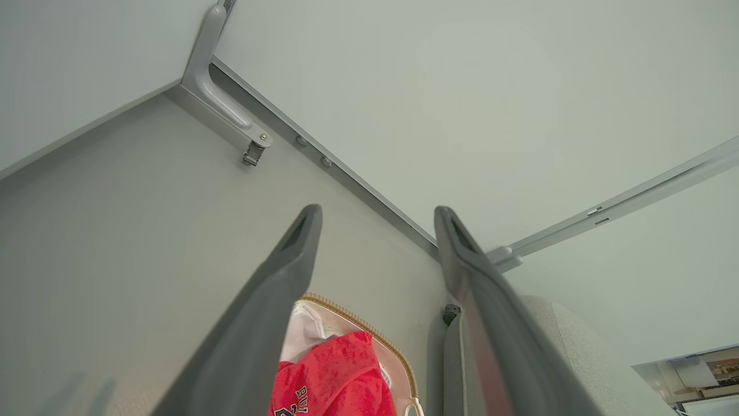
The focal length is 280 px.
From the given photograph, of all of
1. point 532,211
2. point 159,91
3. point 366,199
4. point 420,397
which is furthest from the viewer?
point 366,199

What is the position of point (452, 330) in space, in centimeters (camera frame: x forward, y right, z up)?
(71.1, 20.9, -33.5)

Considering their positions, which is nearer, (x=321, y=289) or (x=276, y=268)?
(x=276, y=268)

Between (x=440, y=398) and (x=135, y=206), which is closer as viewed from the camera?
(x=135, y=206)

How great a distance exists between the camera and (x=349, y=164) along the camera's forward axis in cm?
75.9

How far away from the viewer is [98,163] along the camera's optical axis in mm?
443

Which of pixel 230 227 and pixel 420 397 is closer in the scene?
pixel 230 227

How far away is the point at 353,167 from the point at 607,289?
3.032ft

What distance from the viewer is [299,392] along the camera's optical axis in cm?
35.1

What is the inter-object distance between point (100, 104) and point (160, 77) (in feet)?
0.386

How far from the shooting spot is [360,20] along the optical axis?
53.6 cm

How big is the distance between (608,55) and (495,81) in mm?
198

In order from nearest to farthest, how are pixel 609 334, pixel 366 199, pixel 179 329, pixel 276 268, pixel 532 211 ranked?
pixel 276 268 < pixel 179 329 < pixel 532 211 < pixel 366 199 < pixel 609 334

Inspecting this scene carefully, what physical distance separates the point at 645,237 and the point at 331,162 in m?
0.904

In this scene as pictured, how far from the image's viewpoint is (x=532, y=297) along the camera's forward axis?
642 mm

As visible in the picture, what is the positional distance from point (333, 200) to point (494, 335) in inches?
28.72

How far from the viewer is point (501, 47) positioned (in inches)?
20.66

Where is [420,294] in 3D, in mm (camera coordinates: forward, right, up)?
(830, 149, -282)

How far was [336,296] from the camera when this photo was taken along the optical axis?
62.9 cm

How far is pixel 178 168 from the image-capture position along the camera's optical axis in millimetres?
531

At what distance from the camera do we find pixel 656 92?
520 millimetres

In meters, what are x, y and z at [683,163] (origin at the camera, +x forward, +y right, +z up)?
(0.605, 0.712, 0.079)

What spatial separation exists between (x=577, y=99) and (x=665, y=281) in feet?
2.400
